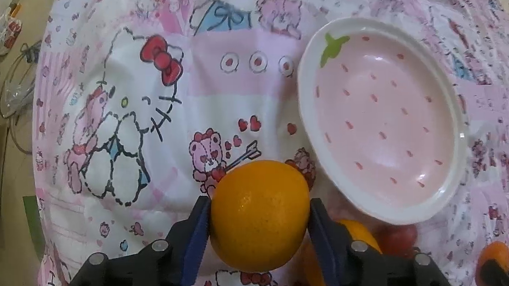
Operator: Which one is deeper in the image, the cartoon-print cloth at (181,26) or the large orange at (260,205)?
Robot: cartoon-print cloth
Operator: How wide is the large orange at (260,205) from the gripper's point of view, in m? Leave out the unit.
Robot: 0.048
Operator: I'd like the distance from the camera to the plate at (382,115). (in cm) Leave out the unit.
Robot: 19.0
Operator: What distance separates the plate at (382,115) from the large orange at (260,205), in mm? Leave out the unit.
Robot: 158
